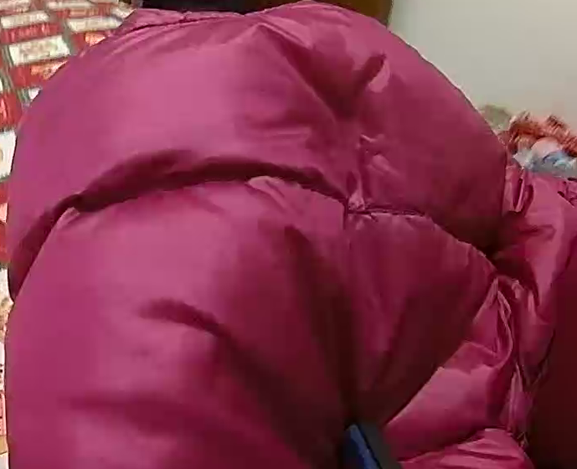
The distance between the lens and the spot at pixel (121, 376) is 3.4 inches.
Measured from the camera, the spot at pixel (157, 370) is 3.5 inches away.
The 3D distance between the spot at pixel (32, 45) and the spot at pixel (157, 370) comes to 26.6 inches.
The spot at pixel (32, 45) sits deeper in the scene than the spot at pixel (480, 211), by 17.6 inches.
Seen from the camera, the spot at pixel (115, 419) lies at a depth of 3.2 inches.
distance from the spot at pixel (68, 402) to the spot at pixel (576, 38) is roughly 71.5 inches
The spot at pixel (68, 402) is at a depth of 3.3 inches.
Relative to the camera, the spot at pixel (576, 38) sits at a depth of 56.3 inches.
